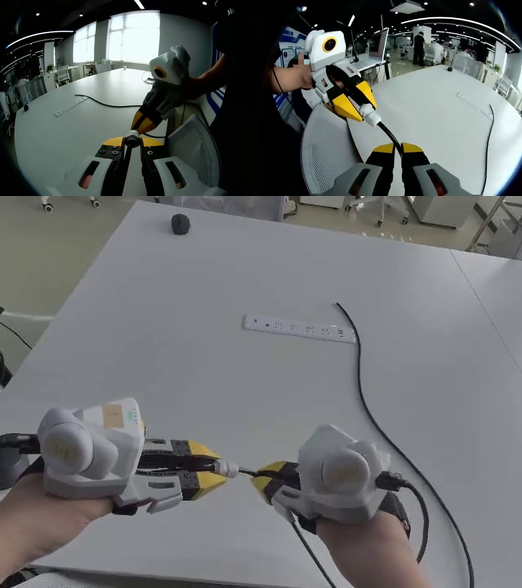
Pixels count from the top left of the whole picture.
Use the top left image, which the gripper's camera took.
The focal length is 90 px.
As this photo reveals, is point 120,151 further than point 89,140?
No

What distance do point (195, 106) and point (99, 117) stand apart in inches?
112.18

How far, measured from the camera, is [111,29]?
2359 millimetres

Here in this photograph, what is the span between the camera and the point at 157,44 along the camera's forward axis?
2078 mm

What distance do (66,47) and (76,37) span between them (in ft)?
4.278

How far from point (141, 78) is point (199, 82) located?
108.3 centimetres

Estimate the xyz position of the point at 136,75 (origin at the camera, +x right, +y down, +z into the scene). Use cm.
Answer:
(7.3, -37.6, 136.0)

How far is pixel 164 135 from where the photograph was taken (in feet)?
1.146

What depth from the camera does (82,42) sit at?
3.036 metres

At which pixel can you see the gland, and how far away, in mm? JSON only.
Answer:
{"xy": [132, 139], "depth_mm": 108}

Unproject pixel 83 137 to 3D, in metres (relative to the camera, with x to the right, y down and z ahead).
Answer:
(-0.207, 0.165, 0.299)

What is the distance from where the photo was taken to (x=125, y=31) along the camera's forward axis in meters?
2.257

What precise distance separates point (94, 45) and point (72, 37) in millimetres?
2387

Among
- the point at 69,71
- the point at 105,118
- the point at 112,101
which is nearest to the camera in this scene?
the point at 105,118

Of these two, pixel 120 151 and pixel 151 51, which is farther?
pixel 151 51

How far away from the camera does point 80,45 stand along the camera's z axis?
124.50 inches

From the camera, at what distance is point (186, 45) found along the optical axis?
1614 mm

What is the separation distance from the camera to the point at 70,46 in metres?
3.423
